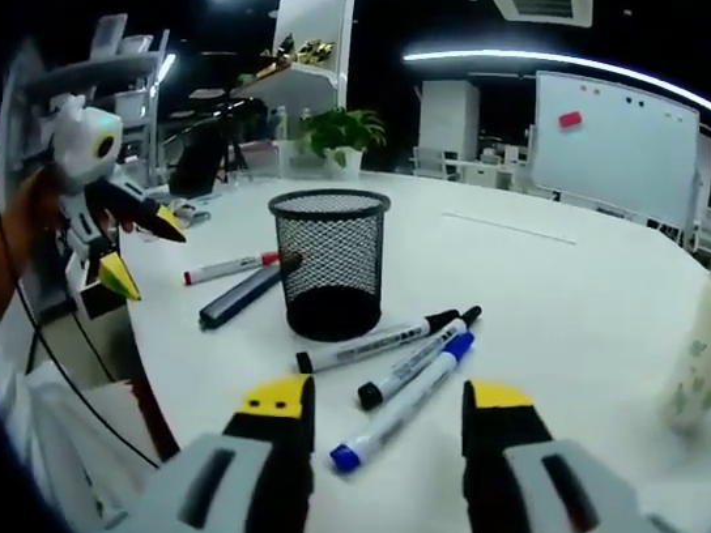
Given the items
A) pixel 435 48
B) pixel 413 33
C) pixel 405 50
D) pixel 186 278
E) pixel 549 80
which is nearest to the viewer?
pixel 186 278

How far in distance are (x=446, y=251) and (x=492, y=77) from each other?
5.858m

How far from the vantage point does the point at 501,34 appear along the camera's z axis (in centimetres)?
217.4

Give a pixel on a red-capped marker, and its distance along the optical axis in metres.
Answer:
[229,268], 0.299 metres

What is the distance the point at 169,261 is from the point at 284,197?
0.821 feet

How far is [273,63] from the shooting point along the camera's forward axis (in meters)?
1.017

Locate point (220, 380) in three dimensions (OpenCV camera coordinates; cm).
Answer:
(-9.3, 7.7, 15.8)

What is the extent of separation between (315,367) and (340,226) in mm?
91

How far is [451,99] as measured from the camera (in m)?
4.732

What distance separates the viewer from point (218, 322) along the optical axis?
20.9cm

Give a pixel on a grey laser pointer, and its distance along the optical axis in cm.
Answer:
[238, 297], 23.6 cm

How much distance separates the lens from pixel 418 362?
0.163 m

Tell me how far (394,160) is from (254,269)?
5.558 m

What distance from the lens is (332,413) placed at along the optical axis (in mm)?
142

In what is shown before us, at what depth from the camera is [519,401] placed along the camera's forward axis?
0.237 ft

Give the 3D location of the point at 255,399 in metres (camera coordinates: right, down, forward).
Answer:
(-0.036, 0.047, 0.085)

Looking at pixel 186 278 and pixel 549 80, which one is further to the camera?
pixel 549 80

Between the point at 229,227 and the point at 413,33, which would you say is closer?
the point at 229,227

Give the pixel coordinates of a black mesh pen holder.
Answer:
(330, 261)

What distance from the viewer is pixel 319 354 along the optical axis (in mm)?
171

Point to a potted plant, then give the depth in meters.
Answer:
(343,133), 0.940 meters

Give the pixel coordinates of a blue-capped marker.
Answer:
[399, 405]
